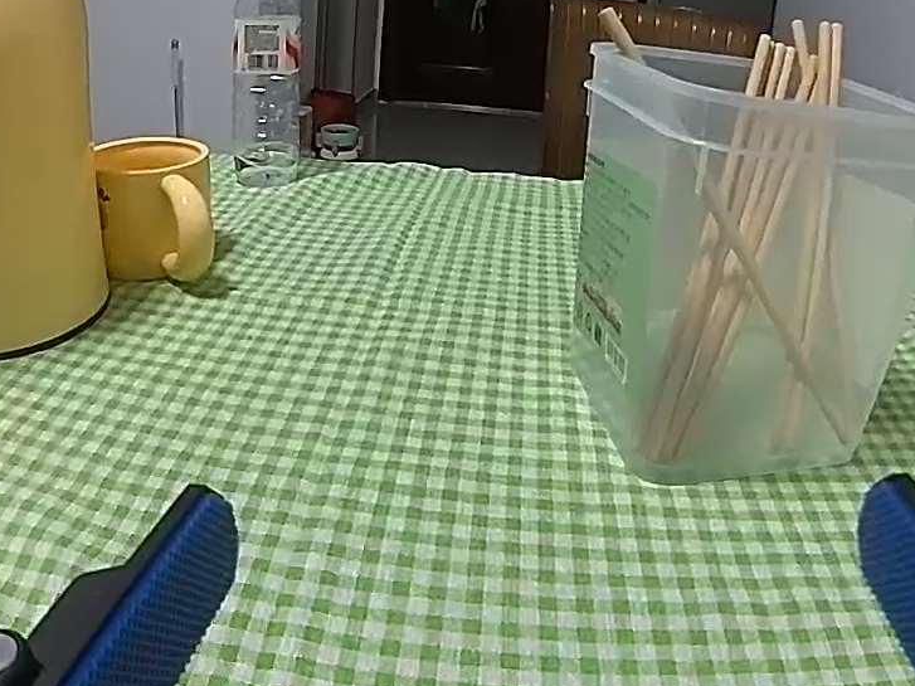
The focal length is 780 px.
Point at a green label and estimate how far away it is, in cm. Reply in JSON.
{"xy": [612, 300], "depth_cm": 36.1}
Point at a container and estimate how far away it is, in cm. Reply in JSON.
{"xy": [836, 198], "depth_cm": 29.7}
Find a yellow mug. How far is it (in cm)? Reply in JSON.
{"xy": [150, 180], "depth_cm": 44.9}
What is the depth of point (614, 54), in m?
0.35
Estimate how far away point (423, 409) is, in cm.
37.9
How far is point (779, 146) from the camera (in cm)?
28.1
